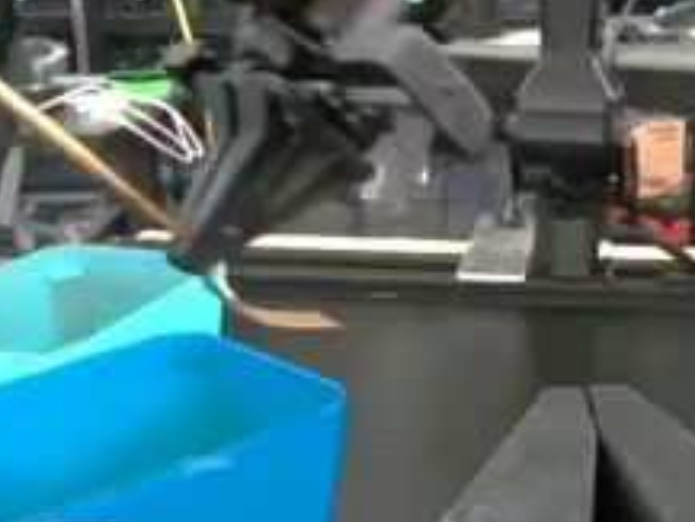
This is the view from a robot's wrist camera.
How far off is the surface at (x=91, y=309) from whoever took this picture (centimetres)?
around 68.3 cm
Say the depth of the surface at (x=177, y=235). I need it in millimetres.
around 402 mm
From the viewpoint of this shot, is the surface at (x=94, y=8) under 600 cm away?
yes
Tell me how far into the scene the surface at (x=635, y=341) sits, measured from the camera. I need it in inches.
around 26.3 in
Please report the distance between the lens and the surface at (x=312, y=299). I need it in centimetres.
around 77.2 cm
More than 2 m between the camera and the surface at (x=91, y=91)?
yes
